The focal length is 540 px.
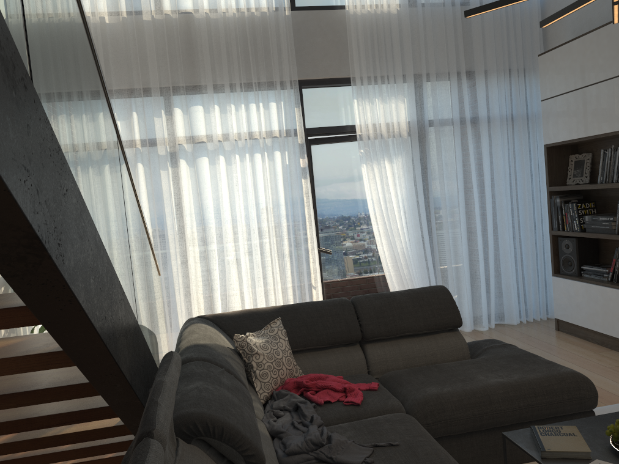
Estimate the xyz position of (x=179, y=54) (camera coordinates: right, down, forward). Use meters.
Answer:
(-1.09, -1.50, 4.57)

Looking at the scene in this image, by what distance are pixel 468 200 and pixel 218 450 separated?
395 cm

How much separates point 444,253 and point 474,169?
0.84 metres

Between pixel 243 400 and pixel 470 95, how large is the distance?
13.4 ft

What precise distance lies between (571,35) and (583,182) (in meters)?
1.33

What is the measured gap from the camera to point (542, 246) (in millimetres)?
5249

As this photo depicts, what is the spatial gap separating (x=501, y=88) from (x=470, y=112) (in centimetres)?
35

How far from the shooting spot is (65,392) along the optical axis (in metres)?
1.78

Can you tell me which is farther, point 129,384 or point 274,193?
point 274,193

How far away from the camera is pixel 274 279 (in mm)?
4781

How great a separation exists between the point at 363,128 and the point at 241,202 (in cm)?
127

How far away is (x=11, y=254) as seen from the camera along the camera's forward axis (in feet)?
3.09

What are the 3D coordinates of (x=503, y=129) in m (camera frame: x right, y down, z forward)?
(1.84, -0.97, 5.14)

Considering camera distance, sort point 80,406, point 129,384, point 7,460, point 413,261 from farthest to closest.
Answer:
point 413,261
point 7,460
point 80,406
point 129,384

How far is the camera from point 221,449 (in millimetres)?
1731

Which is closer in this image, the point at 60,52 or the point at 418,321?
the point at 60,52

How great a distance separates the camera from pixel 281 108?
4.75 meters

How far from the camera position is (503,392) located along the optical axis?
8.64ft

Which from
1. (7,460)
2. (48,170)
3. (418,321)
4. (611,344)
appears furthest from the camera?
(611,344)

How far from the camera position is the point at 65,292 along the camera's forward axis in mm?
1087

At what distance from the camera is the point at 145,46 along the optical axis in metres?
4.58

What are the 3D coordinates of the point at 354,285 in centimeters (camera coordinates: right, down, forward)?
(45, 53, 538)

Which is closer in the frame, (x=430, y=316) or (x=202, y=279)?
(x=430, y=316)
